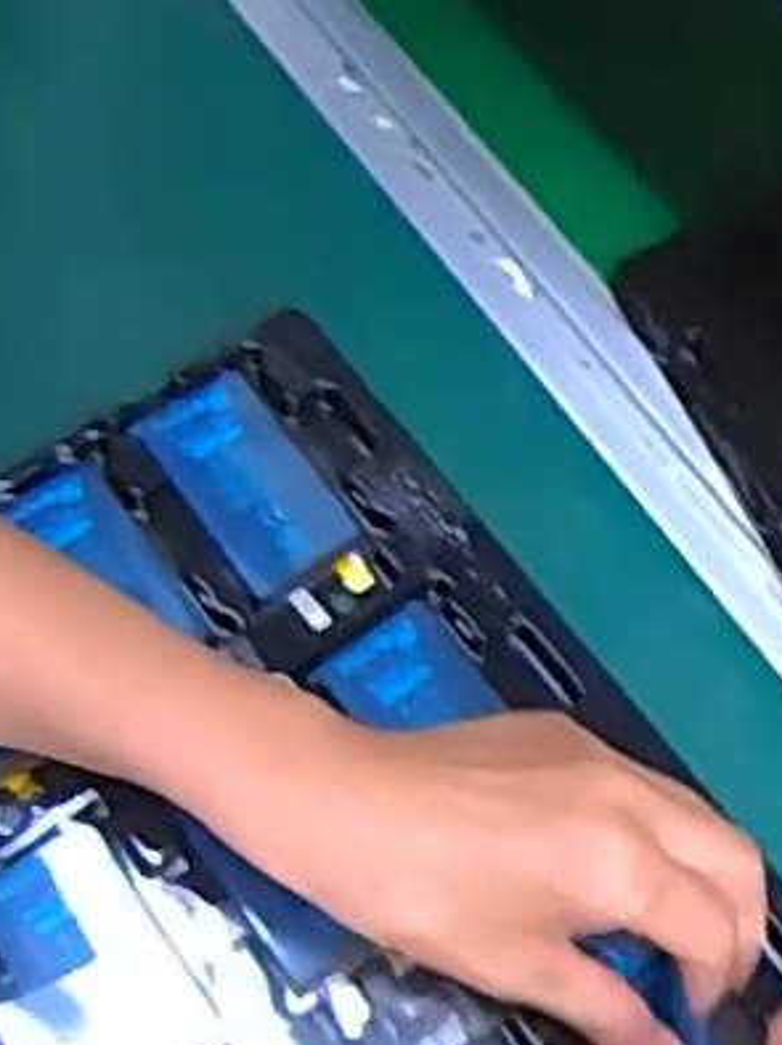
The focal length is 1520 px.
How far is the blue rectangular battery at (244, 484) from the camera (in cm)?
51.4
